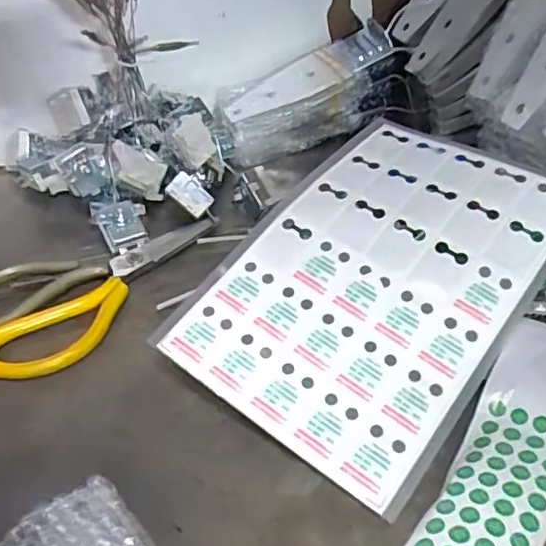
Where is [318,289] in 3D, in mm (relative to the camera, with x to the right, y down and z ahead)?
(30, 11, 375)

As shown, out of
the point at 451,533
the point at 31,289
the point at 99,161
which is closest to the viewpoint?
the point at 451,533

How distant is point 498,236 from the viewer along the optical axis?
0.375 meters

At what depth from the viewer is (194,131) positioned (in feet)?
1.583

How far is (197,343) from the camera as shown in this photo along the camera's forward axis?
0.357 m

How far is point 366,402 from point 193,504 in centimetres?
11.2

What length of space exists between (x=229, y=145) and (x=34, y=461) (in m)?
0.333

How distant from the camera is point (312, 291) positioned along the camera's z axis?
1.229 ft

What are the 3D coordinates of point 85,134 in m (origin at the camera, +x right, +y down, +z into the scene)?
(-0.163, -0.121, 0.515)

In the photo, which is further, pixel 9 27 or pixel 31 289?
pixel 9 27

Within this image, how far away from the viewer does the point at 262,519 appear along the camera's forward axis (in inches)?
11.83

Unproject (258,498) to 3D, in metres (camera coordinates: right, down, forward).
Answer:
(-0.008, 0.121, 0.309)

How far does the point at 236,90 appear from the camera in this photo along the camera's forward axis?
59.7 centimetres

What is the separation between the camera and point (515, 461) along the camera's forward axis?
1.015 feet

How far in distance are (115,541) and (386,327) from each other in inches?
7.54

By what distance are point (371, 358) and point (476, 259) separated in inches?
3.79

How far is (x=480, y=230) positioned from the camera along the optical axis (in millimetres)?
378

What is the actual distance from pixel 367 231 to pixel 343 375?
10.3 cm

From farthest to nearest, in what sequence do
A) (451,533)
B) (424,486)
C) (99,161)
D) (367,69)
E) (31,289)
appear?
(367,69) > (99,161) > (31,289) > (424,486) > (451,533)

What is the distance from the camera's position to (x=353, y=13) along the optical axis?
59.5 centimetres

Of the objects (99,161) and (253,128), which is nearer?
(99,161)

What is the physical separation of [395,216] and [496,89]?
15.6cm

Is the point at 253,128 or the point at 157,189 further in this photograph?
the point at 253,128
